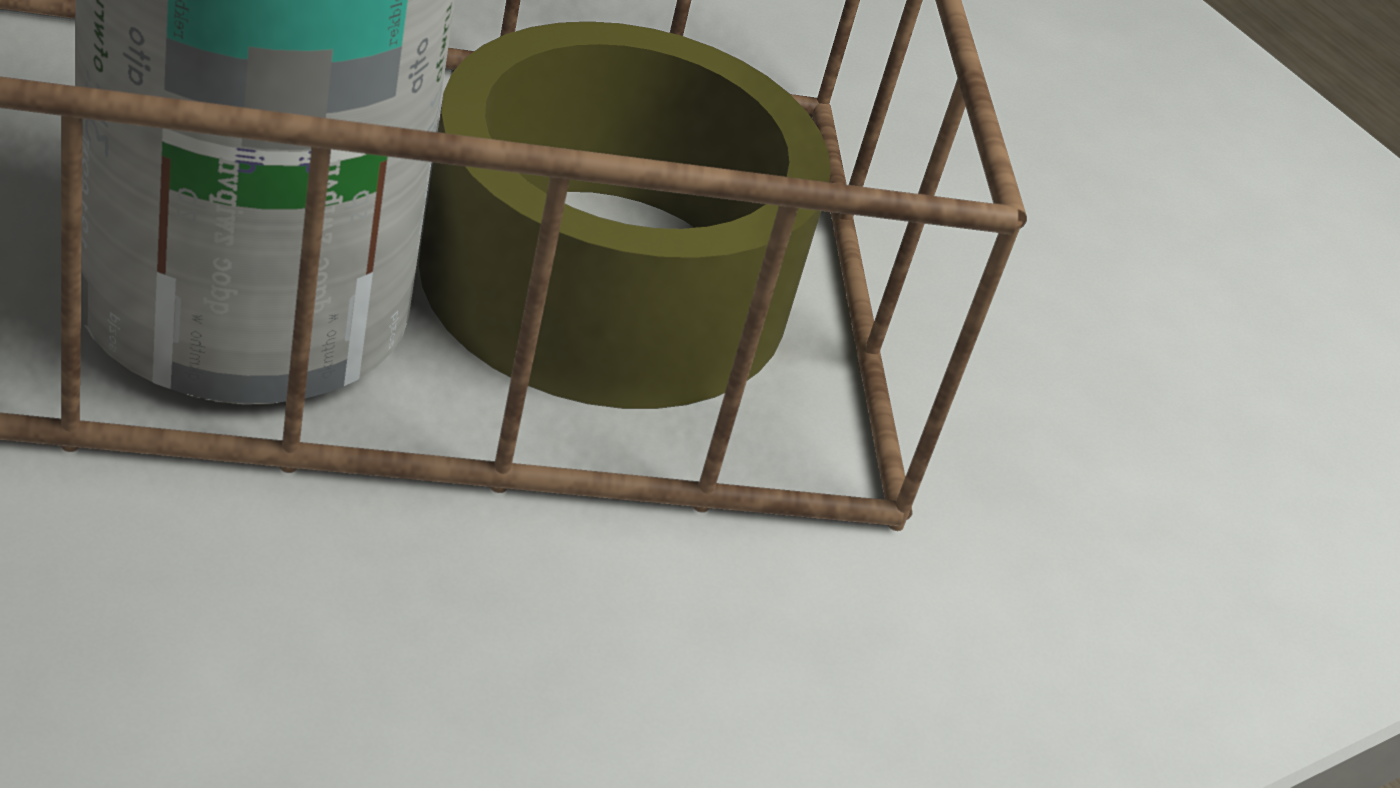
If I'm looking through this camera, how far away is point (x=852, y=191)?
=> approx. 16.6 inches
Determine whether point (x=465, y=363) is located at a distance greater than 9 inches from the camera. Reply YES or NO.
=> YES
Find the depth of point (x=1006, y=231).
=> approx. 16.9 inches
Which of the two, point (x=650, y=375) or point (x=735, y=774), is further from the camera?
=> point (x=650, y=375)
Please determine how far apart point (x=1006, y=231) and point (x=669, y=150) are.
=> approx. 5.8 inches
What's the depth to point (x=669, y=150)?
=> approx. 21.8 inches
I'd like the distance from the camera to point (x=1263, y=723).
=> approx. 18.4 inches
